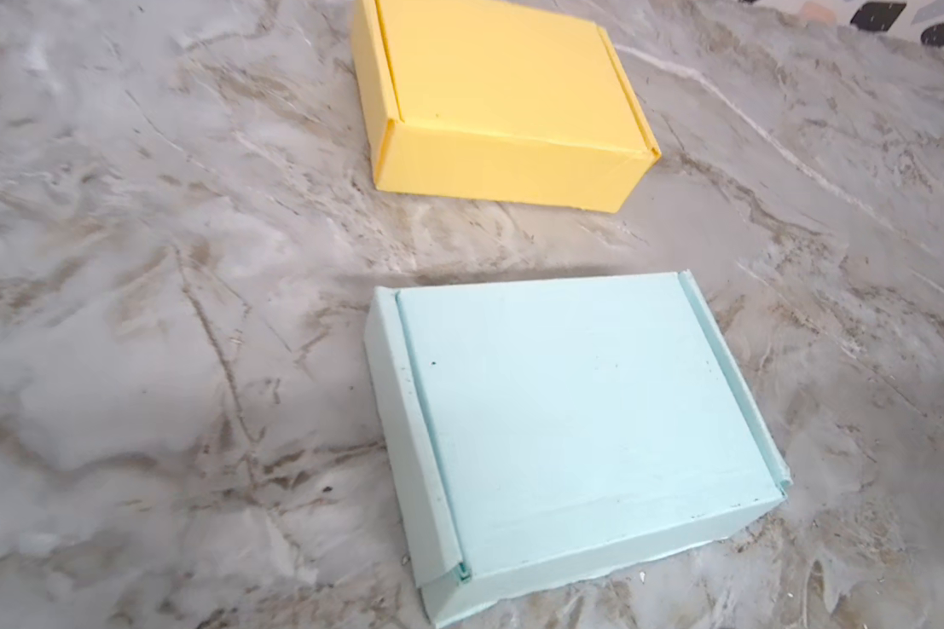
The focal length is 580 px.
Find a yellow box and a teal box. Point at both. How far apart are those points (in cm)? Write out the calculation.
Yellow box: at (500, 106), depth ≈ 28.6 cm
Teal box: at (585, 454), depth ≈ 21.4 cm
Difference across the image ≈ 15.1 cm
Depth difference = 28.6 − 21.4 = 7.2 cm
Total distance = √(difference across the image² + depth difference²) = √(15.1² + 7.2²) = 16.7 cm
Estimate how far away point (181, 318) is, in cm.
23.6
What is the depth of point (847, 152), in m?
0.456
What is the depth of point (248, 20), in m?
0.326
